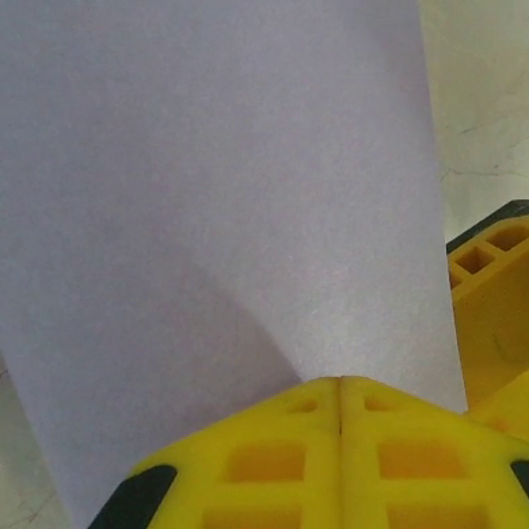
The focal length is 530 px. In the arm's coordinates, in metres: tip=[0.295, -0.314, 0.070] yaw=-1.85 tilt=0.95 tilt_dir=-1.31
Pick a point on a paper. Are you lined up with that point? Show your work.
Paper: at (170, 109)
Spot straight below the gripper: (279, 387)
Offset right in the image ≈ -0.020 m
Offset up in the image ≈ 0.051 m
Image right, in the arm's axes = (cos(yaw), sin(yaw)) = (cos(-1.85), sin(-1.85)) = (-0.276, -0.961)
Image up, in the arm's axes = (-sin(yaw), cos(yaw)) = (0.961, -0.276)
Move = offset right × image right + offset up × image up = -0.020 × (-0.276, -0.961) + 0.051 × (0.961, -0.276) = (0.055, 0.005) m
Goal = tip + move = (0.295, -0.314) + (0.055, 0.005) = (0.350, -0.309) m
Length of the move = √(0.055² + 0.005²) = 0.055 m
Lined up (within 0.02 m)? 0.055 ≥ 0.02, so no
